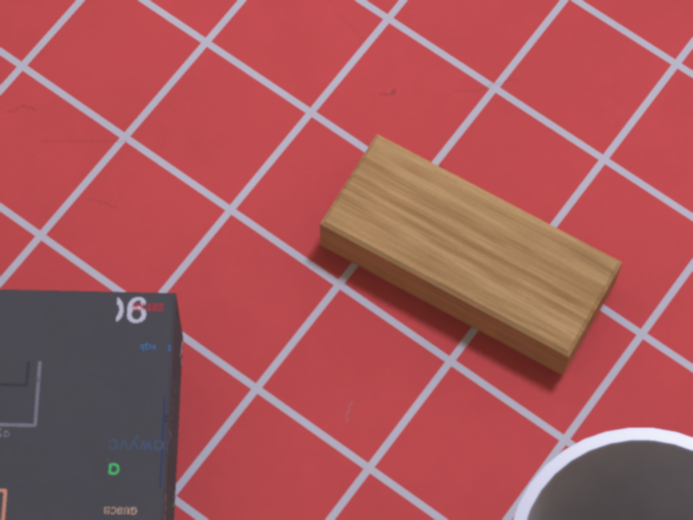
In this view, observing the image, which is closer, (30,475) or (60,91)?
(30,475)

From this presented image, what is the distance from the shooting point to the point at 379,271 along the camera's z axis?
2.145 ft

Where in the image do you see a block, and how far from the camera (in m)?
(469,253), 0.642 m

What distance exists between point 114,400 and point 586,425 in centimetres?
13.9

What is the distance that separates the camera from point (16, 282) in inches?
25.86

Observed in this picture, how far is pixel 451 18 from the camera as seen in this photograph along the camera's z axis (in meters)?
0.692

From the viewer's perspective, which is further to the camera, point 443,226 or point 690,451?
point 443,226

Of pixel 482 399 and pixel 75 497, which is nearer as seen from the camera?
pixel 75 497

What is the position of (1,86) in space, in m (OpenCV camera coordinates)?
(-0.107, -0.054, 0.681)

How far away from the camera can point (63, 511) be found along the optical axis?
592 millimetres

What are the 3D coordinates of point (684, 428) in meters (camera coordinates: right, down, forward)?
(0.099, 0.049, 0.642)

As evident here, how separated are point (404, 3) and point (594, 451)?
0.686ft

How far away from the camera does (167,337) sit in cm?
61.1

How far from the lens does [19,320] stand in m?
0.612

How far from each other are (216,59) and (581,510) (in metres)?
0.201

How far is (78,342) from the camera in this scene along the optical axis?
0.610m

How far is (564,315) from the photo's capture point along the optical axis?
0.635 m

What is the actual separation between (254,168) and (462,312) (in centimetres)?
8.0
